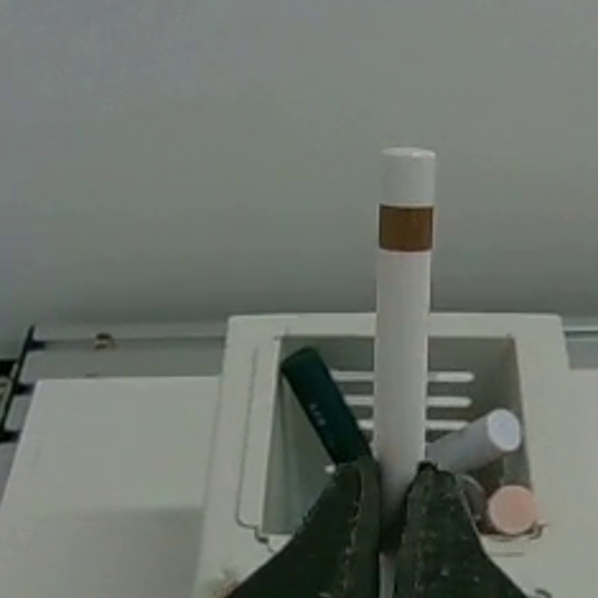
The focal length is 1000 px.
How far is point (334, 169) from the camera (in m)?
0.480
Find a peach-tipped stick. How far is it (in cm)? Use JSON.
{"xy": [512, 510], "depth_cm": 26.3}
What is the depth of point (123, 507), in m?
0.422
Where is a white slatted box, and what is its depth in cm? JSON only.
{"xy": [250, 441], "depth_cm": 28.5}
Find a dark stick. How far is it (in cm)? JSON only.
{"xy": [321, 403], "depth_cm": 30.6}
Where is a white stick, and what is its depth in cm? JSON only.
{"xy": [405, 301], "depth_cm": 13.3}
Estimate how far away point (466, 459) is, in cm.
29.7
